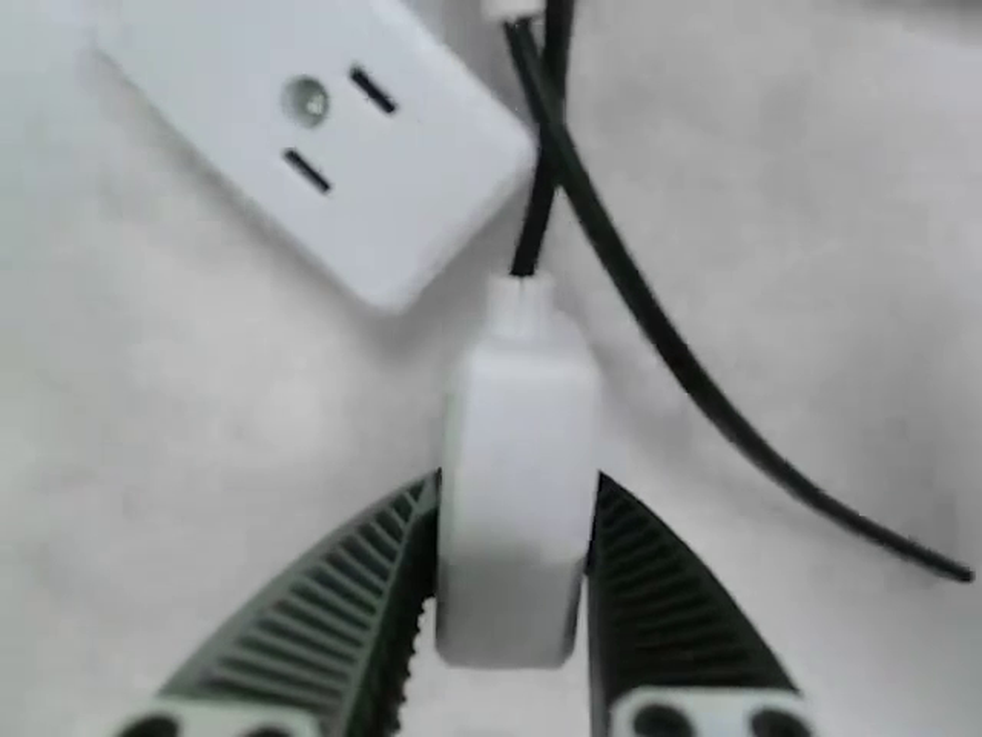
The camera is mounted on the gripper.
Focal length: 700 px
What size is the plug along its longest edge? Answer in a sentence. End to end, the plug spans about 5.6 cm.
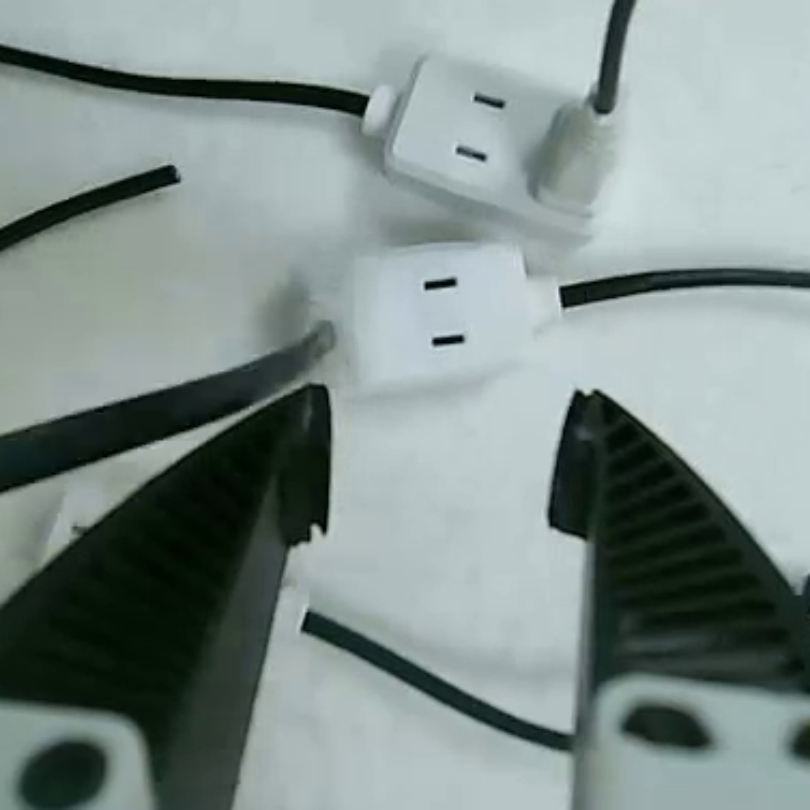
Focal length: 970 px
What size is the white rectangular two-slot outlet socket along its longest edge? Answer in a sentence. End to end, the white rectangular two-slot outlet socket spans about 4.9 cm.
